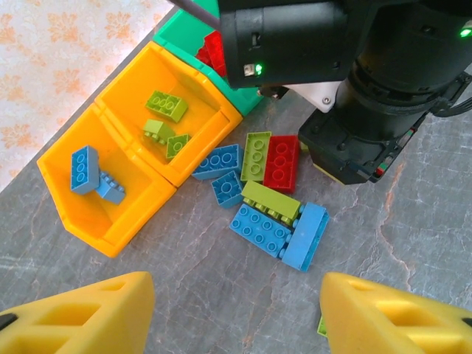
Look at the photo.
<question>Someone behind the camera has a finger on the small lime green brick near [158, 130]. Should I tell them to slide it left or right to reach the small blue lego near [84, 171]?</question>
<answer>left</answer>
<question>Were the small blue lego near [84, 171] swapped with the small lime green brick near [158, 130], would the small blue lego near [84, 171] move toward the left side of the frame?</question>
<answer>no</answer>
